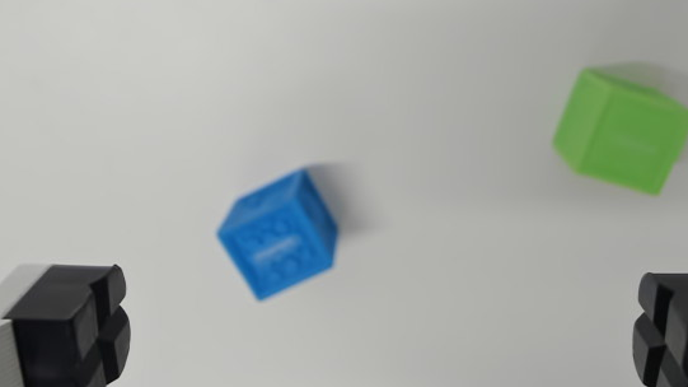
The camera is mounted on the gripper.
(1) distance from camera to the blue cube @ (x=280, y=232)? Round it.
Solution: 39 cm
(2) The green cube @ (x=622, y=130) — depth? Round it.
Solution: 38 cm
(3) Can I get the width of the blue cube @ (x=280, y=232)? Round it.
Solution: 7 cm
